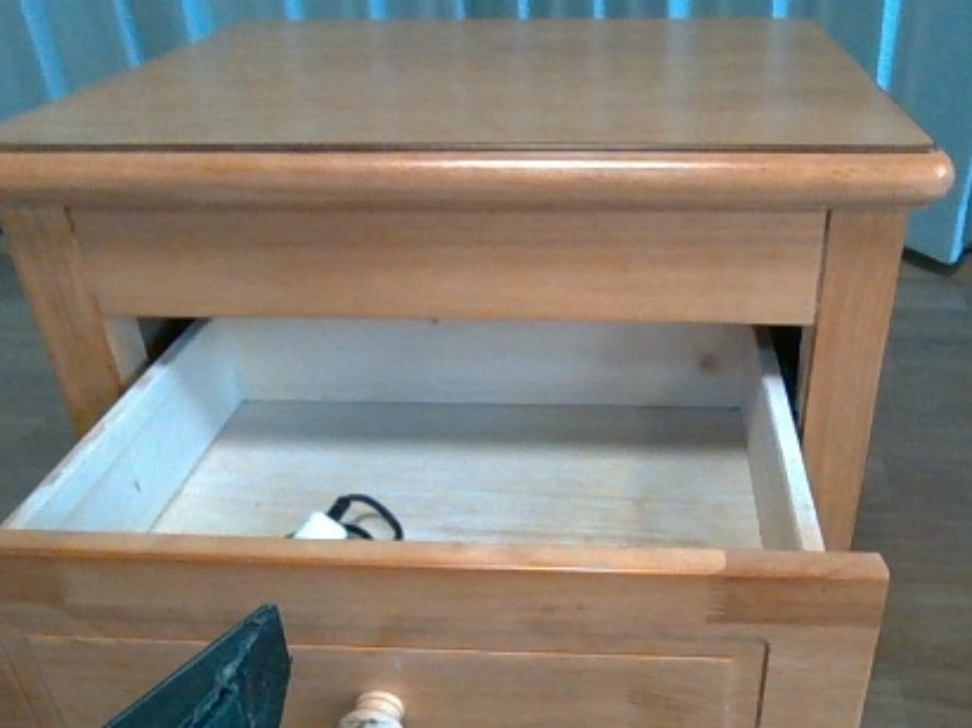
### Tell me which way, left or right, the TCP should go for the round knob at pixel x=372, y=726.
left

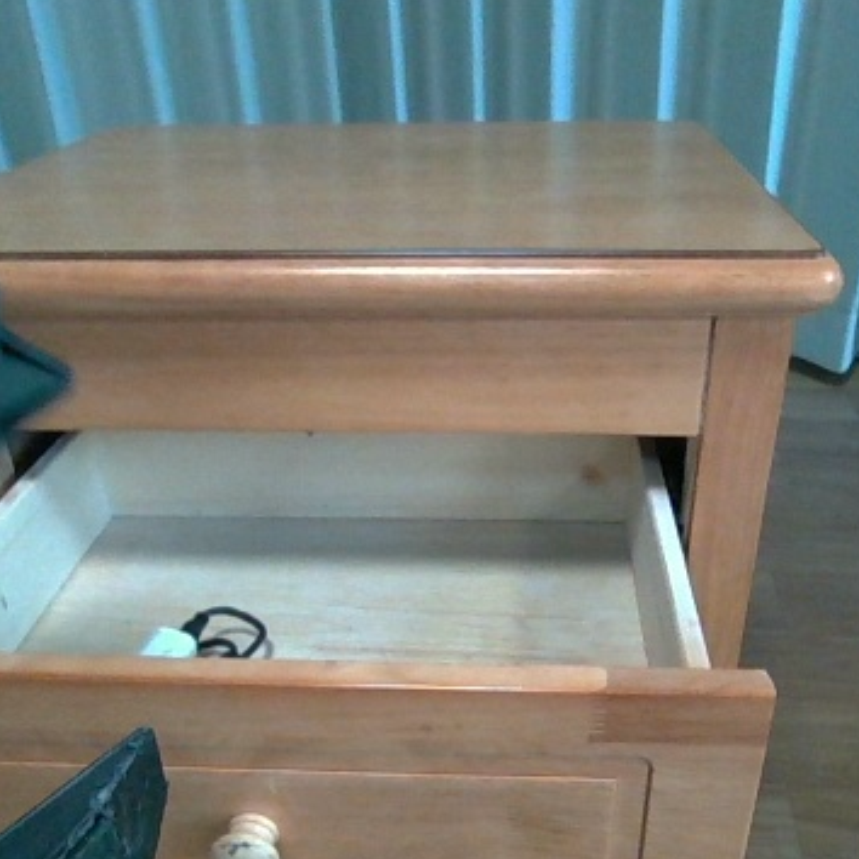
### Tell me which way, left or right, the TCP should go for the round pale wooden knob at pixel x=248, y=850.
left

